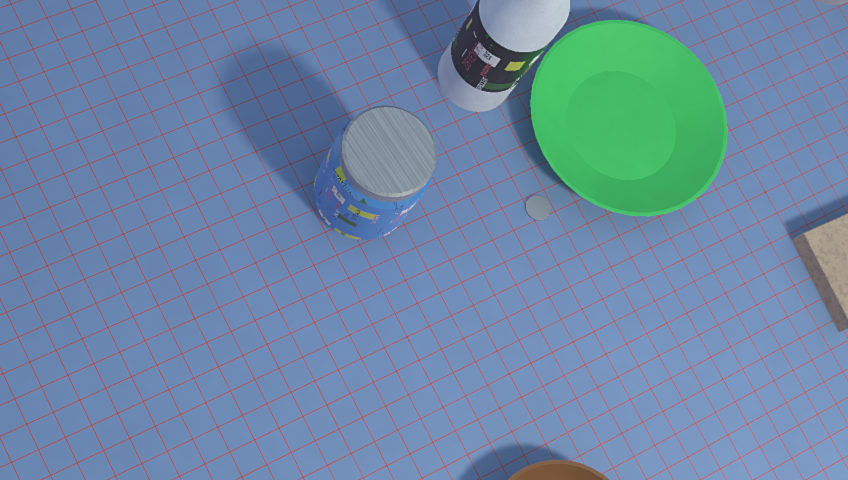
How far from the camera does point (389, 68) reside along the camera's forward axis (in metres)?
1.16

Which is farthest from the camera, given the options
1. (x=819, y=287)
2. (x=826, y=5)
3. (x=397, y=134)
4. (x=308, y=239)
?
(x=826, y=5)

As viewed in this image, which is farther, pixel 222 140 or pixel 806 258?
pixel 806 258

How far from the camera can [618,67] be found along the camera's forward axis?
1.20 m

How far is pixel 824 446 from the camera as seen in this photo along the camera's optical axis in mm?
1155

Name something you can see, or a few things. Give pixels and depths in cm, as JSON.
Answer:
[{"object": "jar", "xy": [375, 172], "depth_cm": 101.9}, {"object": "plate", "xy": [629, 118], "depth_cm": 119.1}]

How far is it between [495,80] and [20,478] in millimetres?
439

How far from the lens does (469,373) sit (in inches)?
43.33

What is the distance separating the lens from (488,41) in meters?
1.06

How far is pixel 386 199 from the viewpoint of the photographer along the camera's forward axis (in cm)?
102.4

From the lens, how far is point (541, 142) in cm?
114.4

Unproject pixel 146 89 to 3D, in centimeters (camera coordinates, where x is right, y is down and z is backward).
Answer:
(-20.5, -11.1, -110.2)

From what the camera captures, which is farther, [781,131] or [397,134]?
[781,131]

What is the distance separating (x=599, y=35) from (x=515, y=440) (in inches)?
13.07

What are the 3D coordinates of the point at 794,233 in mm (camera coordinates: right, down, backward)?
(298, -5, -1203)

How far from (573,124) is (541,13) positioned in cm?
17.6

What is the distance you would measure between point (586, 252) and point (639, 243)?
4.5 cm

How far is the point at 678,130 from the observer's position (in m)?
1.20
